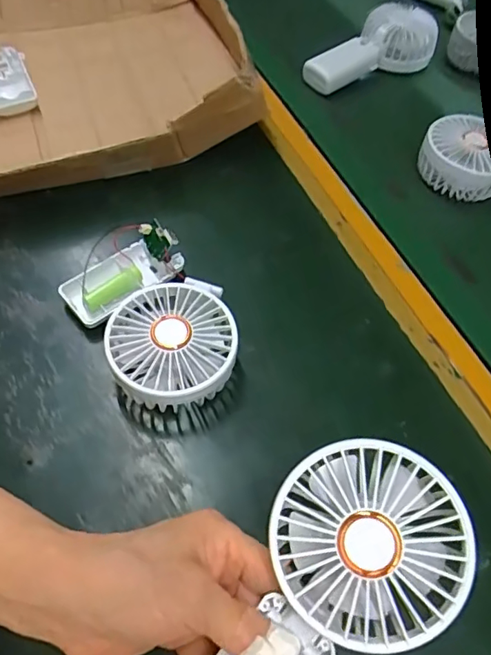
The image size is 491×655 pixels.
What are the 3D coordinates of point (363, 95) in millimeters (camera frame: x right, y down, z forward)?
(144, -284, 635)

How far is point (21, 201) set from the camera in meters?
0.458

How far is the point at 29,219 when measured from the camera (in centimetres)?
45.2

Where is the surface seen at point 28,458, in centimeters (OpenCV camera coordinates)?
(-14.0, 8.5, 33.0)

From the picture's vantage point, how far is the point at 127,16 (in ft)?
2.016

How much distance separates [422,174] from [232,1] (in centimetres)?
51.2

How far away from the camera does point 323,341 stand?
39.9cm

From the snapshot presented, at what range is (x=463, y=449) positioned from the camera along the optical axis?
0.350 meters

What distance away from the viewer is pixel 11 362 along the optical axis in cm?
36.5

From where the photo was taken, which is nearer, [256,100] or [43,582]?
[43,582]

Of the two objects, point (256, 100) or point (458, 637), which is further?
point (256, 100)

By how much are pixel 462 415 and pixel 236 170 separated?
295mm

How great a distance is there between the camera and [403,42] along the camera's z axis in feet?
1.987

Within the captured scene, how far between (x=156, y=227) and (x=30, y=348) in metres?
0.130

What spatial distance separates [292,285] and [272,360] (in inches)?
2.86

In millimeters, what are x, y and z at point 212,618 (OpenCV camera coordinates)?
(-14, 120, 212)

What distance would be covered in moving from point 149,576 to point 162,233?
10.05 inches

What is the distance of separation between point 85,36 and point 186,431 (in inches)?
19.77

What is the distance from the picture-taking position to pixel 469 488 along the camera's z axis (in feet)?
1.105

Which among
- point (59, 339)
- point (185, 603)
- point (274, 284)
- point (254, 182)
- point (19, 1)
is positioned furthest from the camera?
point (19, 1)

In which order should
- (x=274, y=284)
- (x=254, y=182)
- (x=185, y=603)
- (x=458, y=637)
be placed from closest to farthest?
(x=185, y=603)
(x=458, y=637)
(x=274, y=284)
(x=254, y=182)

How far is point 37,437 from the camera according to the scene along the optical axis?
13.31 inches

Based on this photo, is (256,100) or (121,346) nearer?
(121,346)
